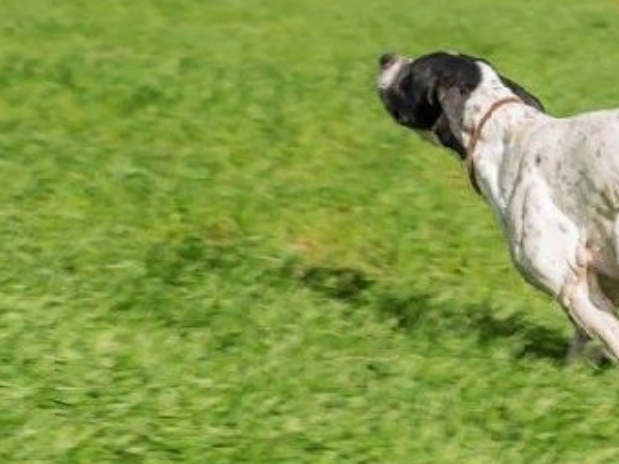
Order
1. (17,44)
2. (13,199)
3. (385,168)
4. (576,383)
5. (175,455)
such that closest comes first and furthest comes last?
1. (175,455)
2. (576,383)
3. (13,199)
4. (385,168)
5. (17,44)

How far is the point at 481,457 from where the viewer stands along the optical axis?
6415 millimetres

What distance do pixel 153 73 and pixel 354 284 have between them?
23.0 feet

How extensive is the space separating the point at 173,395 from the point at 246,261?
127 inches

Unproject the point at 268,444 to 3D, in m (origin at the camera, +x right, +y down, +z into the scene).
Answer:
(-0.14, 0.76, 6.35)

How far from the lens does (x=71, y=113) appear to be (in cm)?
1502

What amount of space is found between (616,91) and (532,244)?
10.9 meters

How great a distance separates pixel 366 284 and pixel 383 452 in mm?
3575

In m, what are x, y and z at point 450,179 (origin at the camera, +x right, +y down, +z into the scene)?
(1.12, -0.42, 14.09)

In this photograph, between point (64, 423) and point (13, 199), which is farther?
point (13, 199)

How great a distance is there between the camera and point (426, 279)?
10.6 m

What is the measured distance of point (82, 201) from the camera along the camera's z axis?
451 inches

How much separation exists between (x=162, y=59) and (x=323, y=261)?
6.97 m

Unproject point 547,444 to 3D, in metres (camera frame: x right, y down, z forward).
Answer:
(0.91, 0.82, 6.80)

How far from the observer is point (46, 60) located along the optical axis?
1682 centimetres

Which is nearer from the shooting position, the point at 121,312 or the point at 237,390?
the point at 237,390

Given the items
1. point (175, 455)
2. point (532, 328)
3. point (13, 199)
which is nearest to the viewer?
point (175, 455)

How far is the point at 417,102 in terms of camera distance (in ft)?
28.4

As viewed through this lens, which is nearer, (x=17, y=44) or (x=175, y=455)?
(x=175, y=455)

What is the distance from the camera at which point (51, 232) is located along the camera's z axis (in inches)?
408

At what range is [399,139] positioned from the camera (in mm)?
15280

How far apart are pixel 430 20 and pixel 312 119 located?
792cm

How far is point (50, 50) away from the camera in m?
18.2
